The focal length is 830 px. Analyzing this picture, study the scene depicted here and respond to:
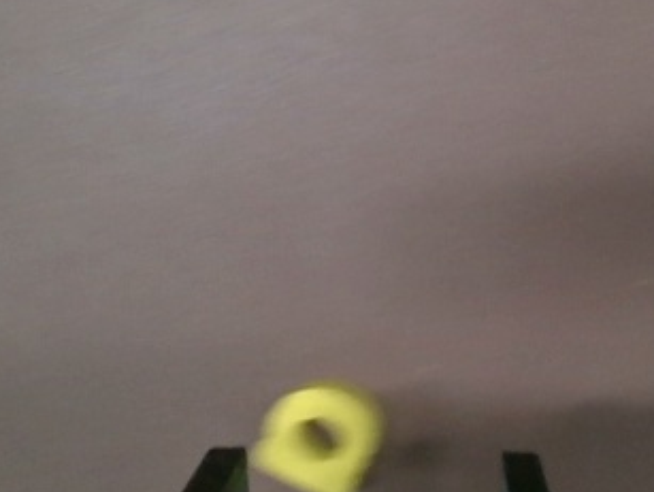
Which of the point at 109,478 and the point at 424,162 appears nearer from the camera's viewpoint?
the point at 424,162

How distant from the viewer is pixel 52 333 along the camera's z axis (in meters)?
0.22

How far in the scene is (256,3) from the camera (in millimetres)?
196

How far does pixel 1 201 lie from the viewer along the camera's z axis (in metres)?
0.22

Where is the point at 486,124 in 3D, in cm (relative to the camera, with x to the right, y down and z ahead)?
(3.7, -2.8, 18.6)

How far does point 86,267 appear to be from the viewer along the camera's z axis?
0.713 feet

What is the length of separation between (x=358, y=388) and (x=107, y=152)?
0.09 metres

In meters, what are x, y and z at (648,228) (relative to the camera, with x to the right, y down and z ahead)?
(0.073, -0.004, 0.181)

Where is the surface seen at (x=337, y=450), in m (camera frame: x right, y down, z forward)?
(0.003, 0.049, 0.204)

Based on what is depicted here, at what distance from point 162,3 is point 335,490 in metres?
0.12

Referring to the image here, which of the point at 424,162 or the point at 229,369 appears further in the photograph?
the point at 229,369

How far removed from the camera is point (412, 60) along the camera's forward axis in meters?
0.19

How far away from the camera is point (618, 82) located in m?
0.18

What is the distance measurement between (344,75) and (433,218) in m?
0.04

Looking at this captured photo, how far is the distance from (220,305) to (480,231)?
0.220 ft

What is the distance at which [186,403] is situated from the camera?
0.22m

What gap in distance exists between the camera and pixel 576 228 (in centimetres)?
18.5

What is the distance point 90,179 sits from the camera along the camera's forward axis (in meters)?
0.21

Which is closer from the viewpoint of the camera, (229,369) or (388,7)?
(388,7)

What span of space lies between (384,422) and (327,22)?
97 millimetres

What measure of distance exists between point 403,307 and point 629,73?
0.248 ft
